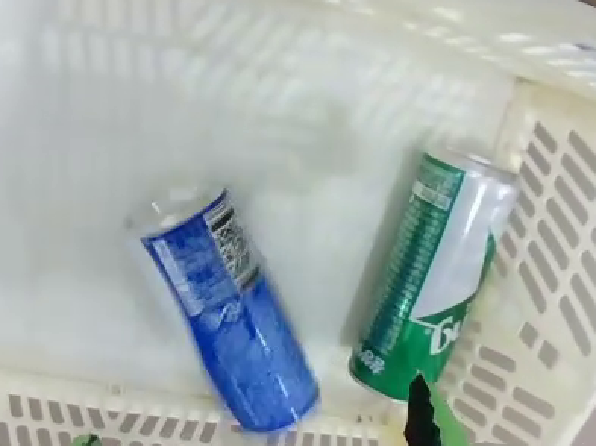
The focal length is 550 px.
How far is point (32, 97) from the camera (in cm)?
24.1
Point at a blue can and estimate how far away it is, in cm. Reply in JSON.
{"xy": [226, 307], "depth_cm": 25.3}
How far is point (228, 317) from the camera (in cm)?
25.5
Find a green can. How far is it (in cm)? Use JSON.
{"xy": [434, 278], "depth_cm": 25.6}
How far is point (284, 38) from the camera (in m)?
0.240
